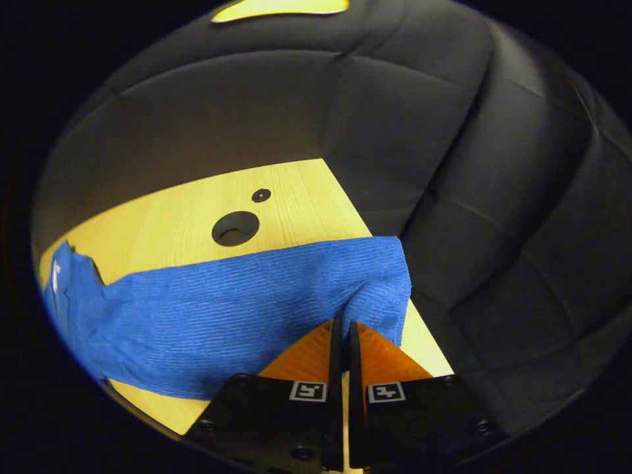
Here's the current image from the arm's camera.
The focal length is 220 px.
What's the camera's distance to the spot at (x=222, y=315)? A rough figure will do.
15 centimeters
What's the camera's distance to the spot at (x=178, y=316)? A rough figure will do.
15 centimeters
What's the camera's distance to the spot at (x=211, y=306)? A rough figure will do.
16 centimeters
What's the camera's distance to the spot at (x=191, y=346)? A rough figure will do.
13 centimeters
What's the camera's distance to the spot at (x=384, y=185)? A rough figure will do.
49 centimeters
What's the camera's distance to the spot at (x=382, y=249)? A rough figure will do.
18 centimeters
